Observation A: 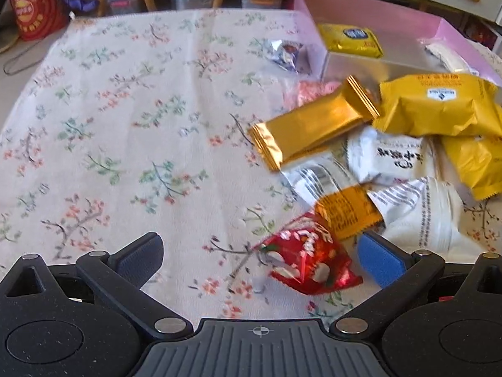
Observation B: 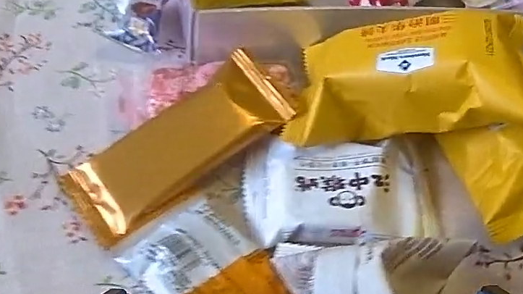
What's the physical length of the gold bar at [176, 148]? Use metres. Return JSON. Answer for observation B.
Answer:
{"value_m": 0.102}
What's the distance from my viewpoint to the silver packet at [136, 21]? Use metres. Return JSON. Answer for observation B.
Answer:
{"value_m": 0.295}
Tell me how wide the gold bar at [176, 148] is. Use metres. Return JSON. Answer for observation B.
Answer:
{"value_m": 0.035}
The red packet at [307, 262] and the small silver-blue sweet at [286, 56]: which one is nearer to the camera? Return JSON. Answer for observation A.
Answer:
{"value": "red packet"}
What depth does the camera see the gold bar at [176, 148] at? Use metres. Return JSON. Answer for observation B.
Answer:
{"value_m": 0.228}
